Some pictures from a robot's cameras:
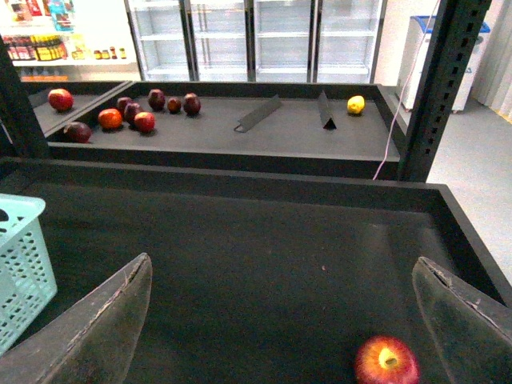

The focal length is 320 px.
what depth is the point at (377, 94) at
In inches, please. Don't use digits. Fifty-six inches.
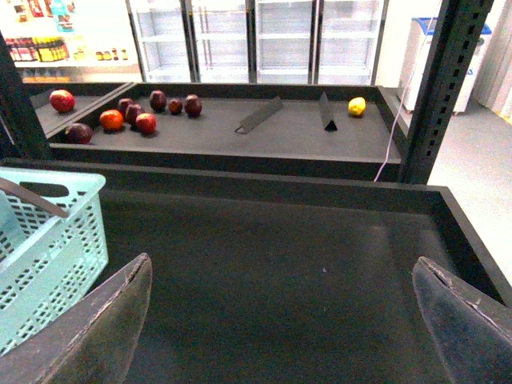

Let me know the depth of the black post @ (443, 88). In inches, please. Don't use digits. Twenty-six inches.
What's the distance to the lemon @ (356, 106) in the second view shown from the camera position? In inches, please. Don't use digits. Fifty-three inches.
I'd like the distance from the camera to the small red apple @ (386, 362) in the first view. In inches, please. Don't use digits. Sixteen inches.
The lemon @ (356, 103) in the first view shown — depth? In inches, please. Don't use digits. Fifty-three inches.
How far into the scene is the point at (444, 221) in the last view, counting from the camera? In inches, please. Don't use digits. Twenty-eight inches.
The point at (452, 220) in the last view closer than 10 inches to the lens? No.
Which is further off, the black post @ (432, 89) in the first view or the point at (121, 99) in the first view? The point at (121, 99) in the first view.
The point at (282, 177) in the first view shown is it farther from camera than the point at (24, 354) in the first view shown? Yes.
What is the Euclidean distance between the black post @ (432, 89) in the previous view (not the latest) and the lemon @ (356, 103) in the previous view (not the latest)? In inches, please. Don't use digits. Twenty-seven inches.
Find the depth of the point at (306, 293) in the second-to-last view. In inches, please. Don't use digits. Twenty-three inches.
